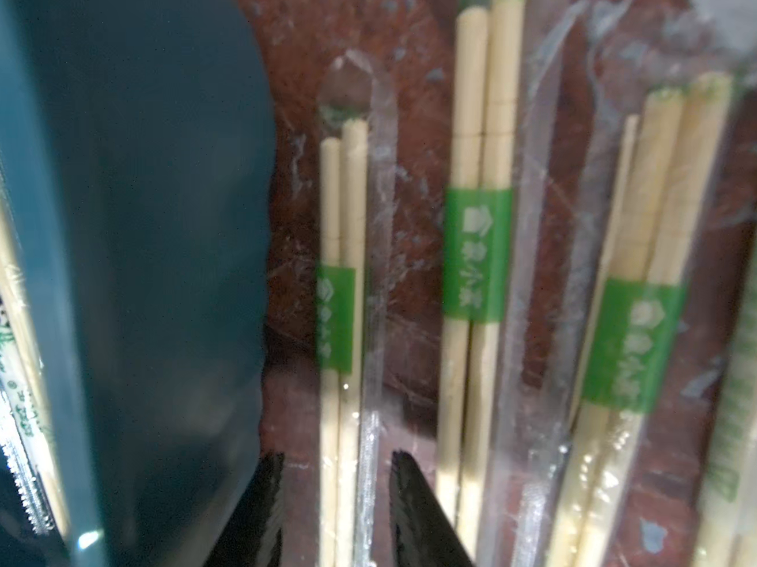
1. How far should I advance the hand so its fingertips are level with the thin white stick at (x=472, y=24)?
17 mm
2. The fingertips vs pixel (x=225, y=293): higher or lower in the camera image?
lower
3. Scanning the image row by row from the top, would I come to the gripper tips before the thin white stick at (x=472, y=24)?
no
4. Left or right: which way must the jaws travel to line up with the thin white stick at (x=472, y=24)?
right
